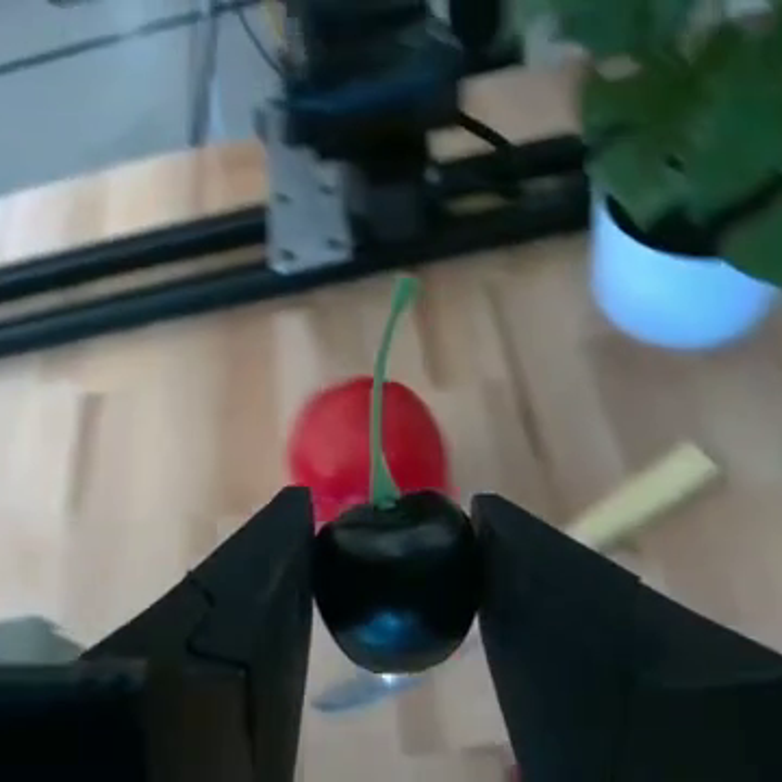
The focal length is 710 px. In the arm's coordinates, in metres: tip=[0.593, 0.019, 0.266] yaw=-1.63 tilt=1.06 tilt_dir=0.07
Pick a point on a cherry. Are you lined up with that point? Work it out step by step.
Cherry: at (392, 585)
Spot straight below the gripper: (392, 520)
Offset right in the image ≈ 0.001 m
Offset up in the image ≈ -0.015 m
Image right, in the arm's axes = (cos(yaw), sin(yaw)) = (cos(-1.63), sin(-1.63)) = (-0.059, -0.998)
Image up, in the arm's axes = (-sin(yaw), cos(yaw)) = (0.998, -0.059)
Move = offset right × image right + offset up × image up = 0.001 × (-0.059, -0.998) + (-0.015) × (0.998, -0.059) = (-0.015, 0.000) m
New position = tip + move = (0.593, 0.019) + (-0.015, 0.000) = (0.578, 0.019) m
Distance to move = √((-0.015)² + 0.000²) = 0.015 m
Lined up (within 0.02 m)? 0.015 < 0.02, so yes
